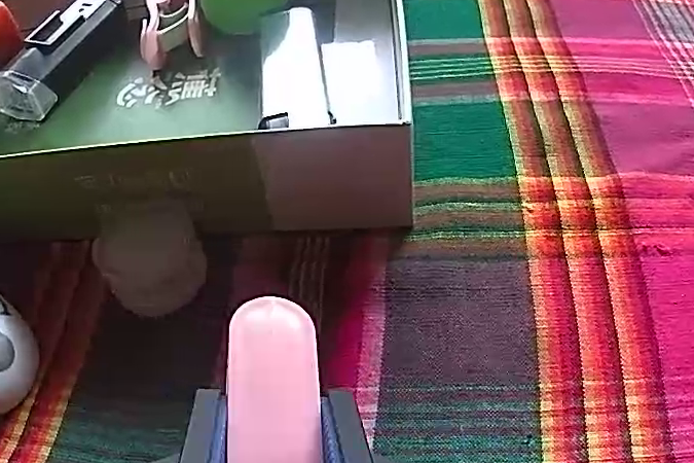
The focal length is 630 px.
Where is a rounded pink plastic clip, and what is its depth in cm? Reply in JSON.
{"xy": [272, 385], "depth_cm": 11.4}
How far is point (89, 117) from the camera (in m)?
0.225
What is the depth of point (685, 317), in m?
0.129
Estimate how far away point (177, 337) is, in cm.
15.7
